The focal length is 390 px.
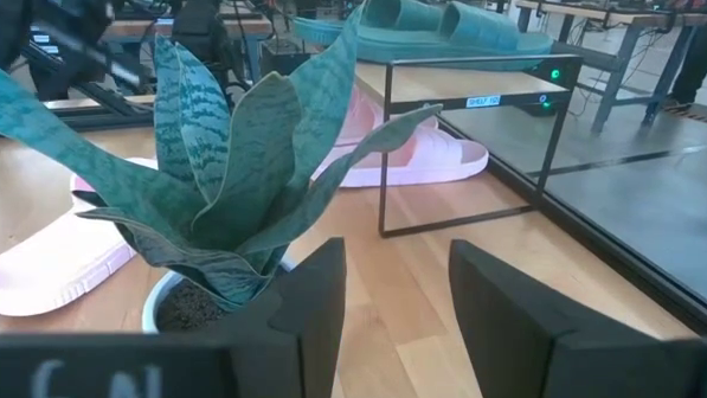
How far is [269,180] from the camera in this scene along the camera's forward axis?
0.562 ft

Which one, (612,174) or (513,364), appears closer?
(513,364)

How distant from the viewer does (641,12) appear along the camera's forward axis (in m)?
2.824

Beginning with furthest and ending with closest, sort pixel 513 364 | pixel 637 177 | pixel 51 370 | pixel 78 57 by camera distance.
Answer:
pixel 637 177, pixel 78 57, pixel 513 364, pixel 51 370

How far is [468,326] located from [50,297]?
1.180 ft

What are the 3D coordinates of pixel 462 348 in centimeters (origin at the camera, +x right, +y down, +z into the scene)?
(8.4, 11.5, 29.3)

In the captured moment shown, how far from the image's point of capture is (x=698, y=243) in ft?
6.158

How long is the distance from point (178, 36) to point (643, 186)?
2.731m

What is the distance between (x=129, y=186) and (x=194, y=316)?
3.60 inches

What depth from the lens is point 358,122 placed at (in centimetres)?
57.2

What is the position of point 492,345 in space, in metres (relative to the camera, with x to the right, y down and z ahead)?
(0.029, 0.031, 0.079)

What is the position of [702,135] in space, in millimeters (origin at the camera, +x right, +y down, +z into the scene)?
(2861, -519, 3061)

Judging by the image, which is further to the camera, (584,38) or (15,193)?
(584,38)

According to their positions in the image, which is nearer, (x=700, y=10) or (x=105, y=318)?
(x=105, y=318)

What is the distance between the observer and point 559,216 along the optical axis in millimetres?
429

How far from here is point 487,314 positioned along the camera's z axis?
0.266ft

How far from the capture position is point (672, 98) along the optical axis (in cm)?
321.7

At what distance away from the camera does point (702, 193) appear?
229.3 cm

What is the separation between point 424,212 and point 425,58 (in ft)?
0.594

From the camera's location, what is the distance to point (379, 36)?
467mm

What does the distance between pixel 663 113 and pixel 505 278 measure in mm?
4423

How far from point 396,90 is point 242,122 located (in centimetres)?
26.1

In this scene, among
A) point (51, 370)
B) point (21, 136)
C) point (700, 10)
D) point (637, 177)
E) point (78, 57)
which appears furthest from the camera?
point (700, 10)
